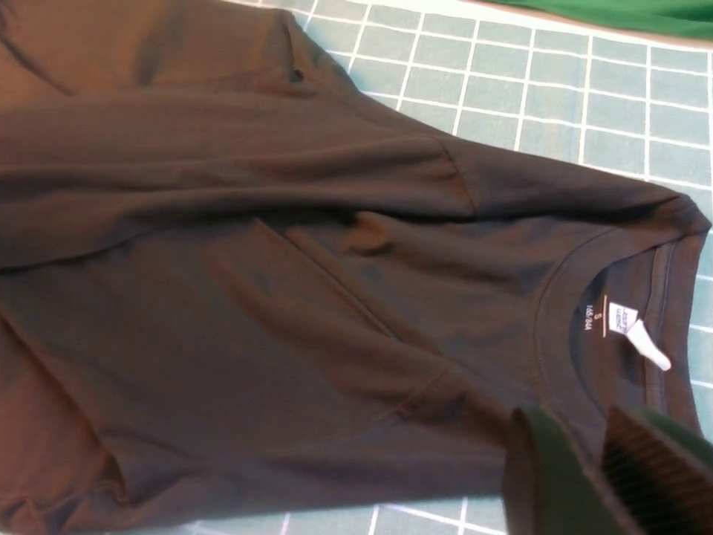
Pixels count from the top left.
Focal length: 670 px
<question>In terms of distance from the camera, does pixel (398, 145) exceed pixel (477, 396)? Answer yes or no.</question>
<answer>yes</answer>
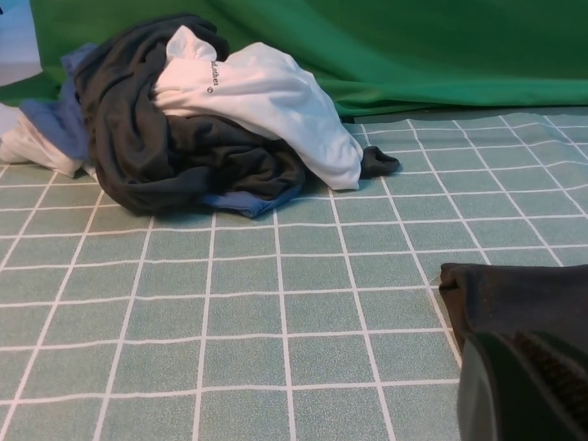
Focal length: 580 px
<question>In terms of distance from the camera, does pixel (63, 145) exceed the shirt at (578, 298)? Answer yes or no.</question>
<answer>yes</answer>
